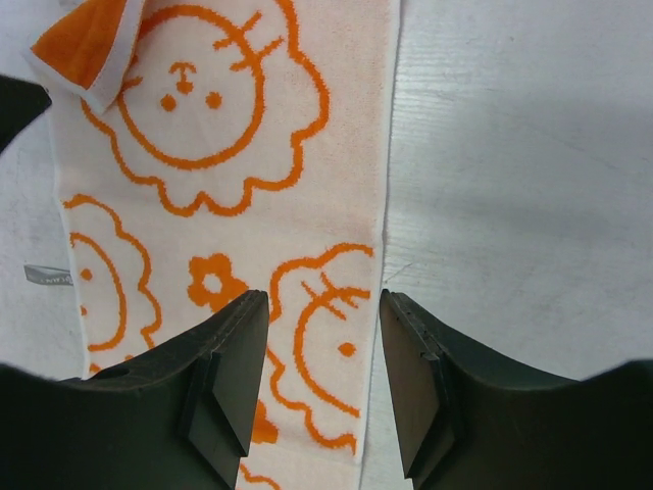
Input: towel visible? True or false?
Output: true
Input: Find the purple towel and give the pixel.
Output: not found
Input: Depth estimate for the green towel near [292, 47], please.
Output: no green towel in this image
